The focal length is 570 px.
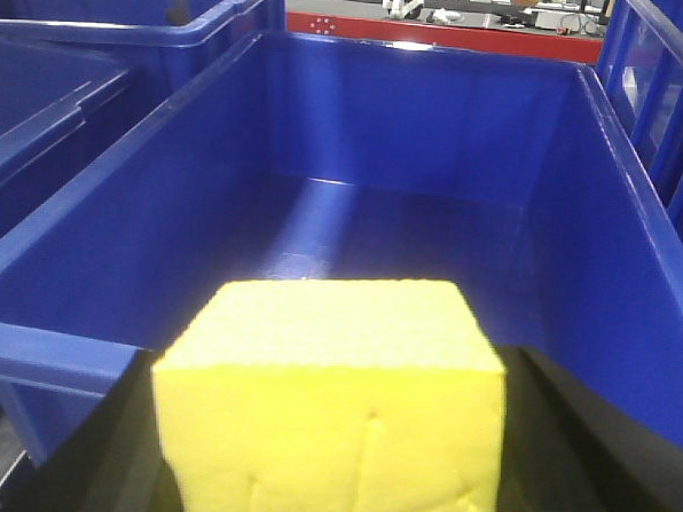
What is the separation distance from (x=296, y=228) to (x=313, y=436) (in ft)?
1.75

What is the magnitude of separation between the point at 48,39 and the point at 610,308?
20.89 inches

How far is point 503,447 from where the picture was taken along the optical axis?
0.08m

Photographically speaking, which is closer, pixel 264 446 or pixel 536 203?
pixel 264 446

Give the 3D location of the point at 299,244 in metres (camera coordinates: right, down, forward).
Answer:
(-0.043, -0.012, 0.582)

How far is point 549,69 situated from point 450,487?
579 millimetres

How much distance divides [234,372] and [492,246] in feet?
1.80

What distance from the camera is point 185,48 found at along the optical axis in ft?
1.71

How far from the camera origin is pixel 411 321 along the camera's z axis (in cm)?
8.7

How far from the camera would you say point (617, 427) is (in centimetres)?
8.0

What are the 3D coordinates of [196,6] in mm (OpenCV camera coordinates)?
(-196, -338, 756)

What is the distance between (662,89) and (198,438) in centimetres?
76.9

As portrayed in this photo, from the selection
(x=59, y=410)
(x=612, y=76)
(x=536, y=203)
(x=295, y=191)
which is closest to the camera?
(x=59, y=410)

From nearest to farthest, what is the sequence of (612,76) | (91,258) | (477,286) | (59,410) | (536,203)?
(59,410)
(91,258)
(477,286)
(536,203)
(612,76)

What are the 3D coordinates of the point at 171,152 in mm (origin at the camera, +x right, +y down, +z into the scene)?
(-131, -79, 433)

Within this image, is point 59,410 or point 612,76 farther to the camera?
point 612,76

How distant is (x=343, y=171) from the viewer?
0.68 metres

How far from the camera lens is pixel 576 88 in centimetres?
55.2

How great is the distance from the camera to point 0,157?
36.6 centimetres

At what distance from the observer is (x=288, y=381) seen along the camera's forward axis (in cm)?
7.4

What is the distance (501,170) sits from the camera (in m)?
0.64

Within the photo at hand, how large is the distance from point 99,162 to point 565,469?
356mm

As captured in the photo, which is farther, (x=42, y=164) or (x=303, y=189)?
(x=303, y=189)
